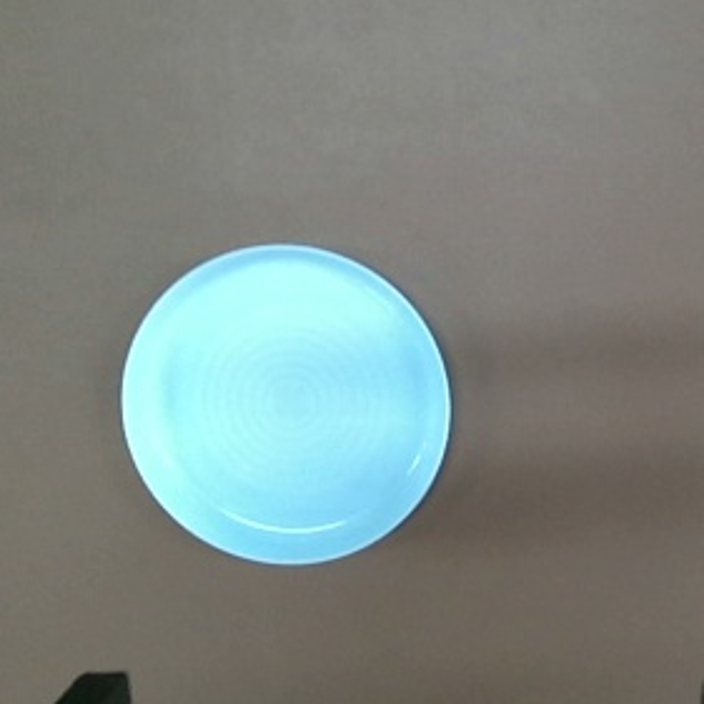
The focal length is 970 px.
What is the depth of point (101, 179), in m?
0.539
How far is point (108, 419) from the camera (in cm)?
56.2
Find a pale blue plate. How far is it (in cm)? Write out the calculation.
Position in the image: (286, 387)
Edge pixels: (124, 404), (449, 404)
Size in pixels = 449 - 124 = 325 px
Actual size ~ 18.6 cm
Depth = focal length * actual size / size in pixels = 970 * 18.6 / 325 = 55.5 cm
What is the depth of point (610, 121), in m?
0.537
